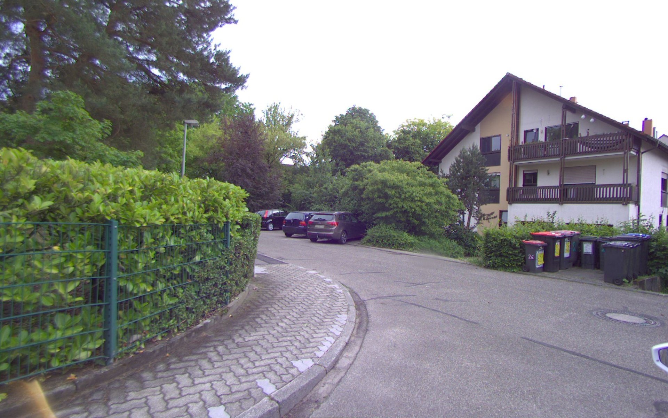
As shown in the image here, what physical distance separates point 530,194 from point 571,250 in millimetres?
14353

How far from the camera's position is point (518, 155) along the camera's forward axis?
23.4 meters

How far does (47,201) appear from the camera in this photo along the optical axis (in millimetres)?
2706

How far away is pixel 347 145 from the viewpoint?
3357 cm

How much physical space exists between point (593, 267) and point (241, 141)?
24654 mm

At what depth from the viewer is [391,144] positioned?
138 ft

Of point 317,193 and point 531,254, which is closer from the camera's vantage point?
point 531,254

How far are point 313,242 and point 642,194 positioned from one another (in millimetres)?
20909

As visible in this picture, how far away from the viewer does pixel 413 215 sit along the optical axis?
2017cm

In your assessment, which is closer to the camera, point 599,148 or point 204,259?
point 204,259

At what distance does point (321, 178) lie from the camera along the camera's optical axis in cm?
2625

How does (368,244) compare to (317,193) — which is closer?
(368,244)

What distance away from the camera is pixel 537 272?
917cm

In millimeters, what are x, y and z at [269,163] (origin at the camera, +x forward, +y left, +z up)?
(34242, 6706, 4638)

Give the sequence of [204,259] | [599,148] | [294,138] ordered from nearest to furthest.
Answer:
[204,259] → [599,148] → [294,138]

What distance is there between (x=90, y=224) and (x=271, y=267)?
16.2ft

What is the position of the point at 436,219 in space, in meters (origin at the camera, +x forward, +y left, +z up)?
(17.43, -5.07, -0.39)

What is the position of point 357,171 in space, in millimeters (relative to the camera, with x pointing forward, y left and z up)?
(18723, -1129, 2088)

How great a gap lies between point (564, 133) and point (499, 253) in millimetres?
15431

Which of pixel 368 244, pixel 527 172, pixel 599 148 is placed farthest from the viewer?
pixel 527 172

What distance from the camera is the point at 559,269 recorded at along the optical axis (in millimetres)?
9532

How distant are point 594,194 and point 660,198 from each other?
8883 mm

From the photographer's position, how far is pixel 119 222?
2.89 meters
